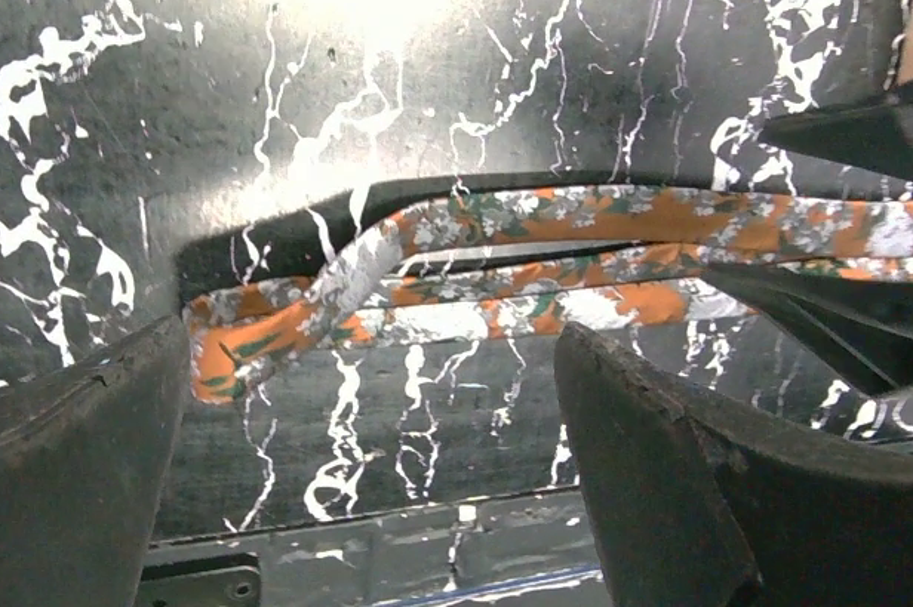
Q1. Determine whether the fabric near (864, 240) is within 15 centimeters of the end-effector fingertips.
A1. no

